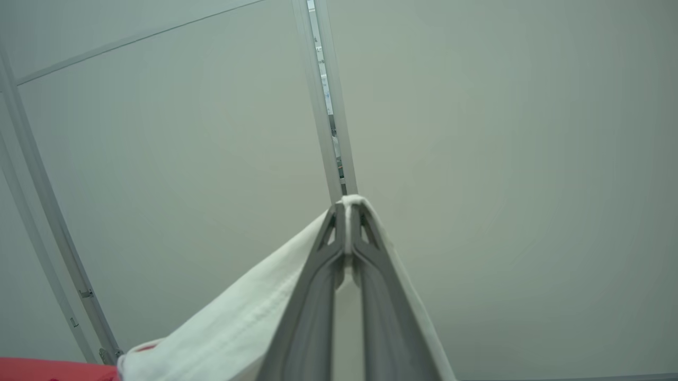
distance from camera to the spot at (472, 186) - 27.1 in.
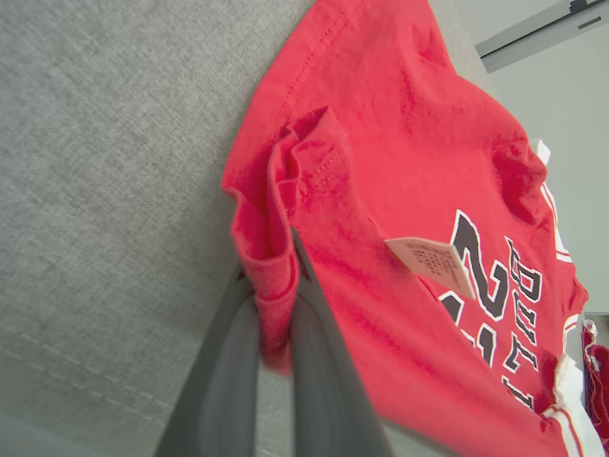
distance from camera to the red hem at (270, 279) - 3.0 in.
